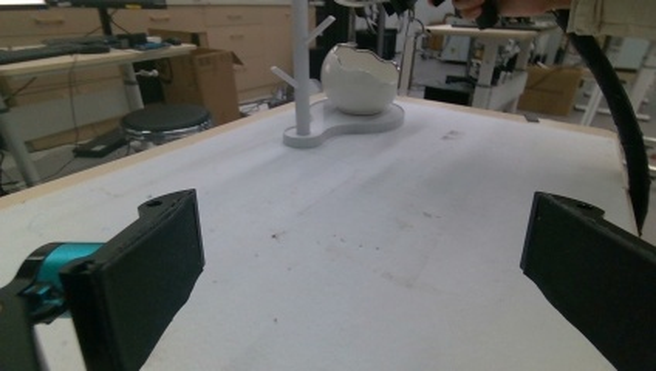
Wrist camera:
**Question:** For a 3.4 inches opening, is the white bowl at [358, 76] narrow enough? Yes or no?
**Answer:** no

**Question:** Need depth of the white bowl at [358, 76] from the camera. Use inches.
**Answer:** roughly 20.1 inches

